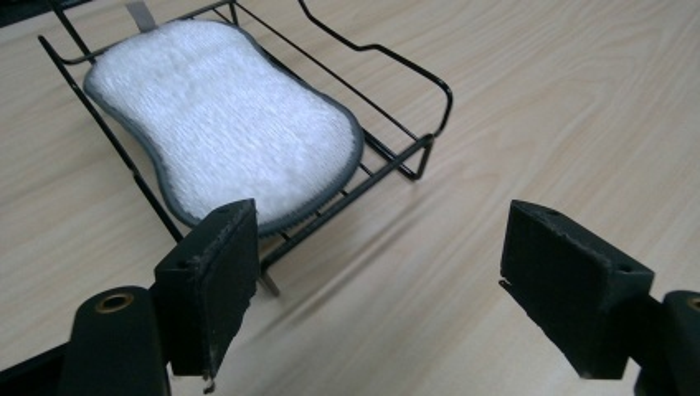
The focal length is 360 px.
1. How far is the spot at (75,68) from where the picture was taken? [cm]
27.0 centimeters from the camera.
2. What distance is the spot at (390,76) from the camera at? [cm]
The depth is 27.1 centimeters.
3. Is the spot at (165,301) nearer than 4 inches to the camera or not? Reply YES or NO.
YES
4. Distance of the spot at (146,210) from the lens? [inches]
Roughly 8.1 inches.
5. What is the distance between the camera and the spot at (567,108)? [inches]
It's 10.2 inches away.
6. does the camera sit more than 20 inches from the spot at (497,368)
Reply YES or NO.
NO
